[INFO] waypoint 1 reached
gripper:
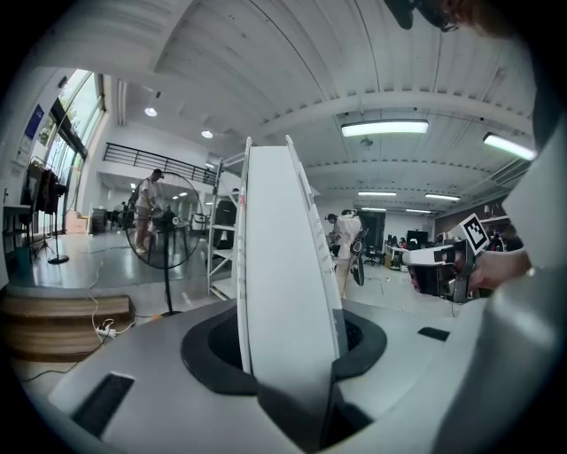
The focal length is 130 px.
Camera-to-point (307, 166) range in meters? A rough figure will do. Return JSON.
{"result_m": 3.7}
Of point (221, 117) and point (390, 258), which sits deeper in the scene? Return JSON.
{"result": "point (390, 258)"}
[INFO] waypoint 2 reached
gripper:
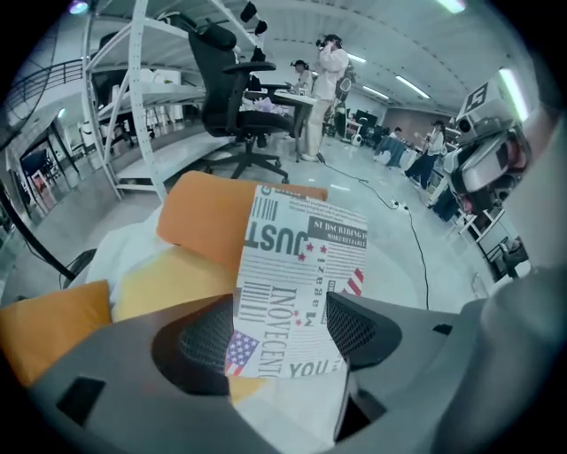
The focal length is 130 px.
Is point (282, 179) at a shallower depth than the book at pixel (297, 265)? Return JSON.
{"result": false}
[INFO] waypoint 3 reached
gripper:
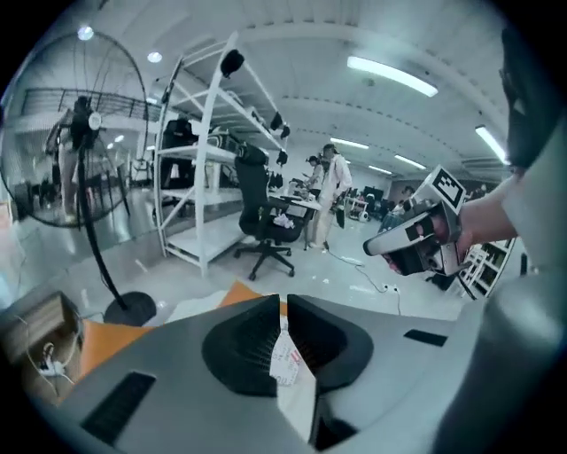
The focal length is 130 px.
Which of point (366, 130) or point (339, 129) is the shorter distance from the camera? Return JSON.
{"result": "point (366, 130)"}
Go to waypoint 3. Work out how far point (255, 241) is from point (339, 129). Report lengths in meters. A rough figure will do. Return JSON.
{"result_m": 4.4}
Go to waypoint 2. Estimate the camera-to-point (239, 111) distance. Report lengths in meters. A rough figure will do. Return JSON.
{"result_m": 0.5}
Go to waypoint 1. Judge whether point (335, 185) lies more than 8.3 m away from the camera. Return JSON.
{"result": false}
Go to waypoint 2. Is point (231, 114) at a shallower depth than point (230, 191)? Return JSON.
{"result": false}
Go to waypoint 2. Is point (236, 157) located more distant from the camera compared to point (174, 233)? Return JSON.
{"result": true}
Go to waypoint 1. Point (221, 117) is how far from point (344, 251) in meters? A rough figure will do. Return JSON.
{"result_m": 2.7}
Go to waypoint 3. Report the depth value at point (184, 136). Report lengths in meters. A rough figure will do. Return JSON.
{"result_m": 1.2}
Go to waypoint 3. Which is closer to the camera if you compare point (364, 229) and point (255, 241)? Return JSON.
{"result": "point (255, 241)"}
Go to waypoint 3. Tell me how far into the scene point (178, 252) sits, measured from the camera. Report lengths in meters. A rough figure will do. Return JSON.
{"result_m": 1.1}
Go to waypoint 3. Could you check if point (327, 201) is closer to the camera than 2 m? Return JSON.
{"result": true}
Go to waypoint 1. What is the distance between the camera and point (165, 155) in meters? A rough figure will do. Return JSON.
{"result_m": 4.3}
